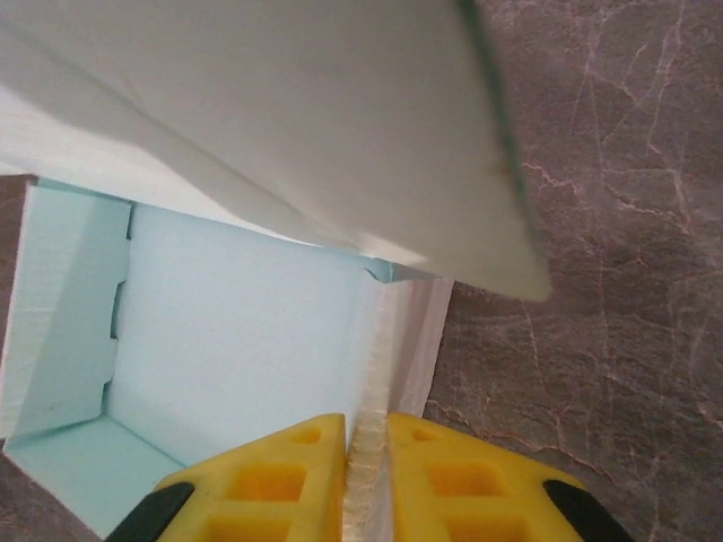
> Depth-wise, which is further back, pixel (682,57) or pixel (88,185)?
pixel (88,185)
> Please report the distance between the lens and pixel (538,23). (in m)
0.115
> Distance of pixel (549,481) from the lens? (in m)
0.063
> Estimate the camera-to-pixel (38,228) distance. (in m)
0.166
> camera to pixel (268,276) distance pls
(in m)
0.155
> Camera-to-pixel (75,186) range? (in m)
0.173
